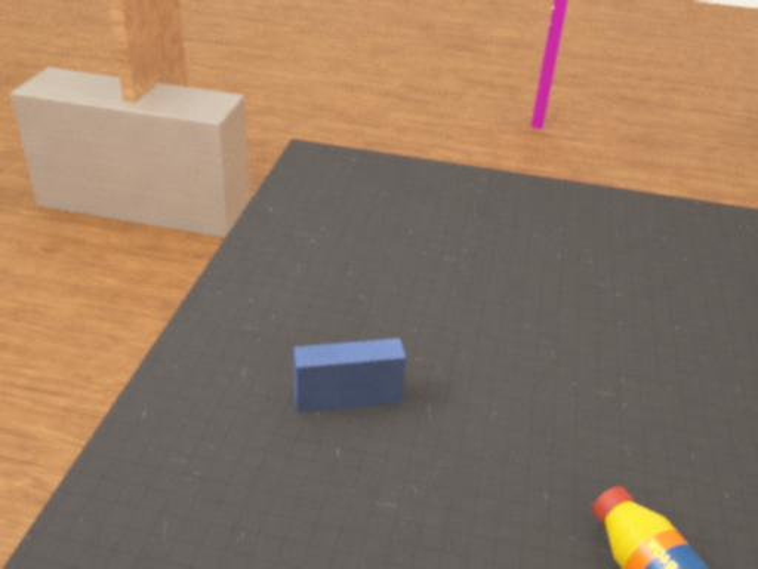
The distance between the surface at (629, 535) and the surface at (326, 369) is 272 mm.
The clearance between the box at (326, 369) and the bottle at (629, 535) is 191 mm.
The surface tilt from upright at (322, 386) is 0 deg.
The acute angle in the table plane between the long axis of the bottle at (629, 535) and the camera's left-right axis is 65 deg.
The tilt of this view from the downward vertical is 53 deg.
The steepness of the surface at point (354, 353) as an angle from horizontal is 1 deg.
